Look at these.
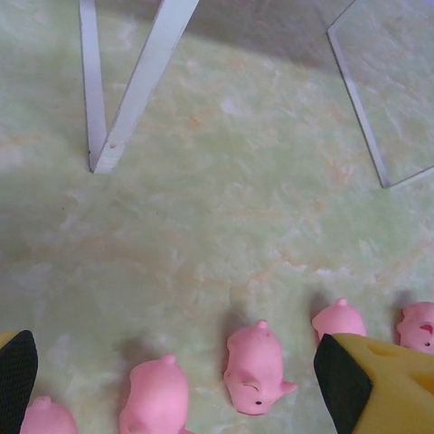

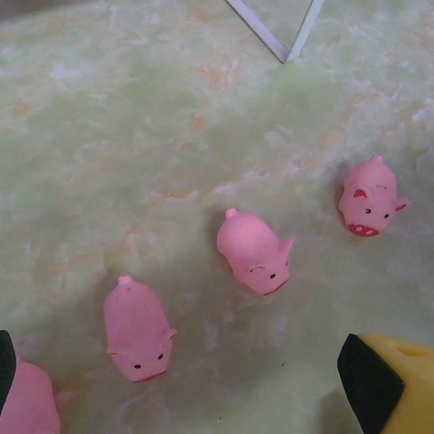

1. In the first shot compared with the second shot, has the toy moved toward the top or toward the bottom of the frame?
toward the bottom
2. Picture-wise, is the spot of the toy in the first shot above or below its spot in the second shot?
below
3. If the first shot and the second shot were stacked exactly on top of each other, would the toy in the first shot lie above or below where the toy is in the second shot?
below
